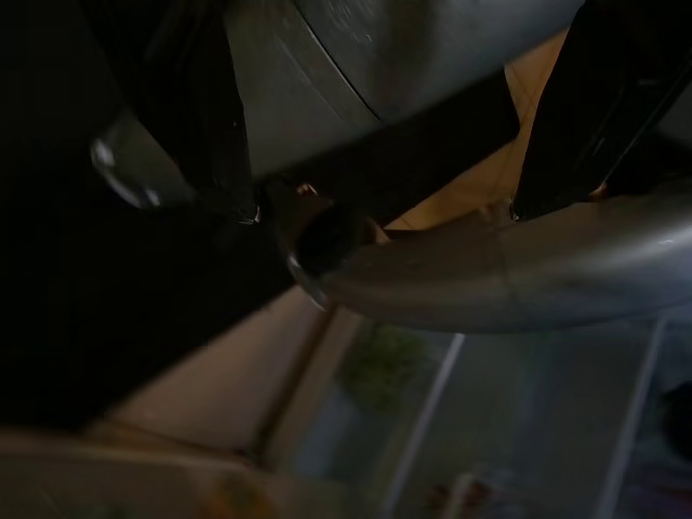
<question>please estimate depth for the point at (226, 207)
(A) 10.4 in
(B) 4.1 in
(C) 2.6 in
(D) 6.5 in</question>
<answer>B</answer>
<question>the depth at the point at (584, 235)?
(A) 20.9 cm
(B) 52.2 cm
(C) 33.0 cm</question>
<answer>A</answer>
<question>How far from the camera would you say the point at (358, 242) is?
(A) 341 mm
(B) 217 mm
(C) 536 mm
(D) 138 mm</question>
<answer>A</answer>
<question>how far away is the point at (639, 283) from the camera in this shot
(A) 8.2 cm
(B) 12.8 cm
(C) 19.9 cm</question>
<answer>C</answer>
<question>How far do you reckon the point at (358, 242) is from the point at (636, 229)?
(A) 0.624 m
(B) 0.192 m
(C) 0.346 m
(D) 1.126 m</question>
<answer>B</answer>
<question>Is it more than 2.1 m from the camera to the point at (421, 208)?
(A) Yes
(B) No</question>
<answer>B</answer>
